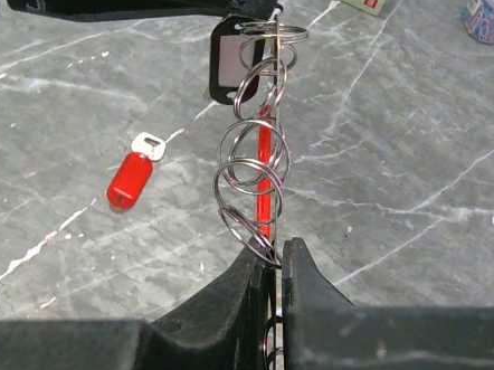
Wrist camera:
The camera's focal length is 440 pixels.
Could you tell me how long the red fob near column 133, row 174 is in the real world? about 4.6cm
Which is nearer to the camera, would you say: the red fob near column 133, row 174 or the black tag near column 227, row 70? the black tag
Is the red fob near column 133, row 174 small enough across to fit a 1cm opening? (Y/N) N
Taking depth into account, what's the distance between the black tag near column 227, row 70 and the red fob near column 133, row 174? about 18.4cm
